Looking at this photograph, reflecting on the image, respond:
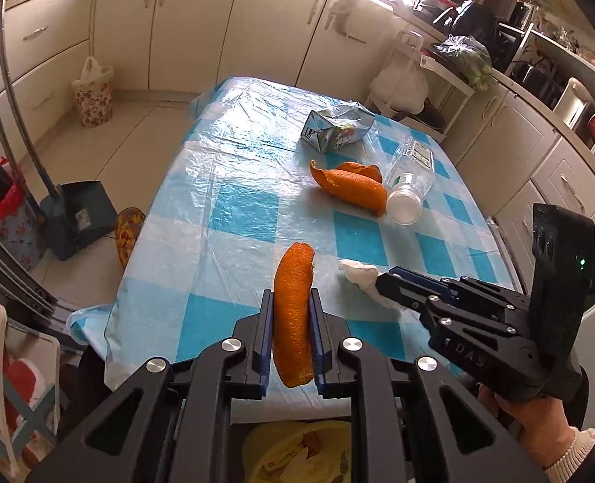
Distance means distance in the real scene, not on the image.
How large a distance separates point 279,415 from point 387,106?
1.025 metres

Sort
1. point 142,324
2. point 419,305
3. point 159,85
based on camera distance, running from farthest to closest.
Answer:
point 159,85, point 419,305, point 142,324

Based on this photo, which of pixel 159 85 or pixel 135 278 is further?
pixel 159 85

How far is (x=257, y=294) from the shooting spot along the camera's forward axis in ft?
0.548

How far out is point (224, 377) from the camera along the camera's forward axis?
6.3 centimetres

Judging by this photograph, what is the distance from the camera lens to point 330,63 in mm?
881

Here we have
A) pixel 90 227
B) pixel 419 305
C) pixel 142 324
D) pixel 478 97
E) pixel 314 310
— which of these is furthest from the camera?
pixel 478 97

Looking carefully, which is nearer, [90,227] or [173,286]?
[173,286]

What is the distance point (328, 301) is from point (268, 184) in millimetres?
125

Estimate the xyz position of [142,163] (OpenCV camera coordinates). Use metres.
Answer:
(-0.574, -0.288, 0.757)

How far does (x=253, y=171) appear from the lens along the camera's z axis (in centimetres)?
24.0

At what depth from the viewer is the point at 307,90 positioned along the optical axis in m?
1.002

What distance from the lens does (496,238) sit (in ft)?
2.181

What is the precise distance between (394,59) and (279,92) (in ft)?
2.443

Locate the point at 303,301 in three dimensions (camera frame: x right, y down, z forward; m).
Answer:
(0.003, 0.027, 0.109)

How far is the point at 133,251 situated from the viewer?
150 mm

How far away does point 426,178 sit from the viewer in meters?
0.257

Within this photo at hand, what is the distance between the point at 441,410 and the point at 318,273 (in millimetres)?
153

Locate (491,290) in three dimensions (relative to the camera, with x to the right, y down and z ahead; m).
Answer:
(0.164, 0.043, 0.158)

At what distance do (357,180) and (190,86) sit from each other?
1147 mm

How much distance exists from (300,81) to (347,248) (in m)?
1.056

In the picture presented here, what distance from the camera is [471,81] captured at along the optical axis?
635mm

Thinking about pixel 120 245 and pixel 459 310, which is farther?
pixel 120 245
